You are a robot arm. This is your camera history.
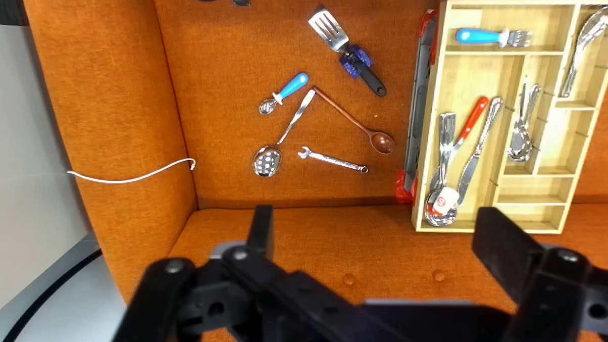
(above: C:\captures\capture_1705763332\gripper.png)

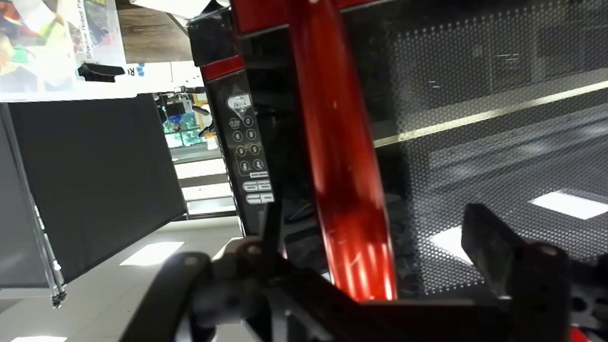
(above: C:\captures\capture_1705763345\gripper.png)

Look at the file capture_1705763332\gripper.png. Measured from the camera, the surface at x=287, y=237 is 76.7 centimeters away.
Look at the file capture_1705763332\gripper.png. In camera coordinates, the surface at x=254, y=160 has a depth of 82.9 centimeters.
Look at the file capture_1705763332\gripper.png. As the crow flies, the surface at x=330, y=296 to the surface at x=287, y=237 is 68.7 centimeters.
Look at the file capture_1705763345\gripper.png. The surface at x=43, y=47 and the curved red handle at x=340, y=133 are 93.7 centimeters apart.
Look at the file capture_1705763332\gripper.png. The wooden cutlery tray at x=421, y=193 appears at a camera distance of 67.9 centimeters.
